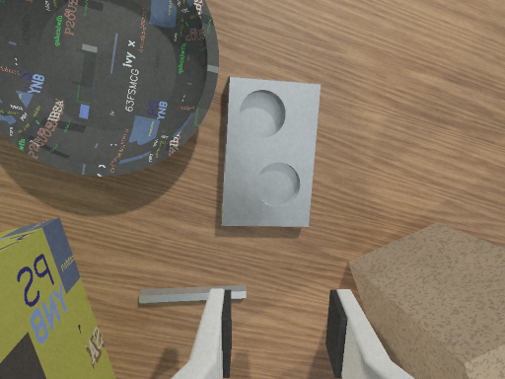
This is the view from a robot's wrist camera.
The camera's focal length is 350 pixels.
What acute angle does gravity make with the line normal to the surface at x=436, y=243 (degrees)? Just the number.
90
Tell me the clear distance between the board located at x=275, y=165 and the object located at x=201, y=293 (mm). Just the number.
34
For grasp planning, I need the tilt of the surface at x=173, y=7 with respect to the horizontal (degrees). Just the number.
50
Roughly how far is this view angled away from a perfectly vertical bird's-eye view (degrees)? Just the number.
12
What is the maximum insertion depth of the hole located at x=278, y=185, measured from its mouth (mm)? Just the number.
5
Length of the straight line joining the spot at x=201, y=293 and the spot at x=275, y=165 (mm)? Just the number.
76
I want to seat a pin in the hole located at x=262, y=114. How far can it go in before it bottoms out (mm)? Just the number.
9
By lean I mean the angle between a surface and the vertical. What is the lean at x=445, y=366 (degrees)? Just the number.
0
